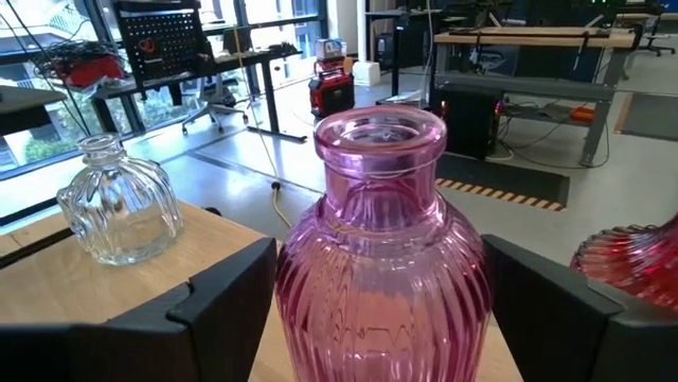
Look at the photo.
Question: how far is the hand from the ribbed pink vase at pixel (385, 291) at the finger tips
Measure in centimetres.
Answer: 3 centimetres

